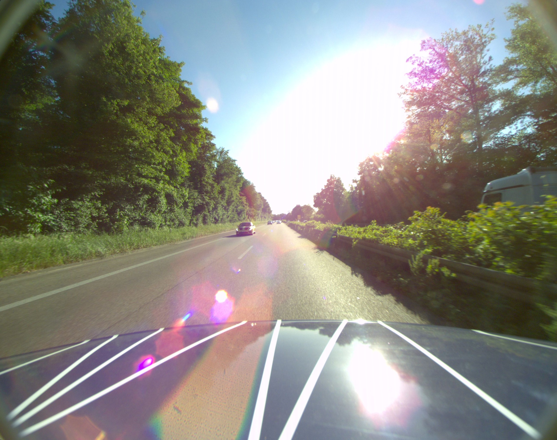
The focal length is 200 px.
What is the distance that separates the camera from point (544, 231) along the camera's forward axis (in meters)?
2.72

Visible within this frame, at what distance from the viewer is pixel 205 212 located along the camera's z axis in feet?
104

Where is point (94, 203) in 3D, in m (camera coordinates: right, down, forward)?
(-11.80, -1.16, 12.47)

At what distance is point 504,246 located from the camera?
296 centimetres

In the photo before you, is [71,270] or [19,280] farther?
[71,270]

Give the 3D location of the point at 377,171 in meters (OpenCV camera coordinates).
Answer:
(18.90, -9.73, 37.81)

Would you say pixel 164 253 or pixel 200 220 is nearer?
pixel 164 253

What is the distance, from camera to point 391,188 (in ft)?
108

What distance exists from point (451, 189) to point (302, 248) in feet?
67.1

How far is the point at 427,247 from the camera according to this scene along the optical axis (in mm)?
4515

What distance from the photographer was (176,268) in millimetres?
7284

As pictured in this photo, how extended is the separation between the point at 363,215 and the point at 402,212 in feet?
46.2

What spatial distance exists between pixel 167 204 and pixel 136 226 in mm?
5416

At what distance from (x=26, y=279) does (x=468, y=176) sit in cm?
3293

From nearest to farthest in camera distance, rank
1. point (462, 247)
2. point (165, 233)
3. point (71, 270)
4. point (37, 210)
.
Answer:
point (462, 247)
point (71, 270)
point (37, 210)
point (165, 233)

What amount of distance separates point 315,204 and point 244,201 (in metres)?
27.7

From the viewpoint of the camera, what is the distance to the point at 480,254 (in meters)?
4.02

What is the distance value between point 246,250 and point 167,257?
390 centimetres

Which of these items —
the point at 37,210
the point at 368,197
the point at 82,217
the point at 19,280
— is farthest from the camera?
the point at 368,197

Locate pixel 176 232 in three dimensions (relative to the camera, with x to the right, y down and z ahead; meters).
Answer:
(-10.78, 1.09, 20.51)

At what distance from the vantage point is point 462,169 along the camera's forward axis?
22523mm

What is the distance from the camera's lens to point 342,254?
327 inches

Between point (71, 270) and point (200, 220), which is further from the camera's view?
point (200, 220)
